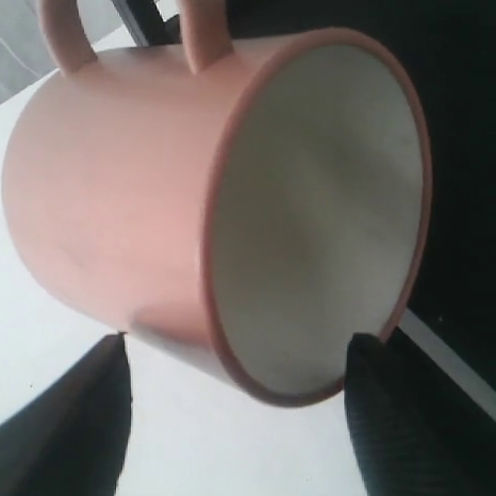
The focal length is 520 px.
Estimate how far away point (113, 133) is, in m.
0.12
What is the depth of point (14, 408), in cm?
37.4
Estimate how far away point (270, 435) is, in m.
0.32
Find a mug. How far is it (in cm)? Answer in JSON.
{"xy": [160, 217], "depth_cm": 10.1}
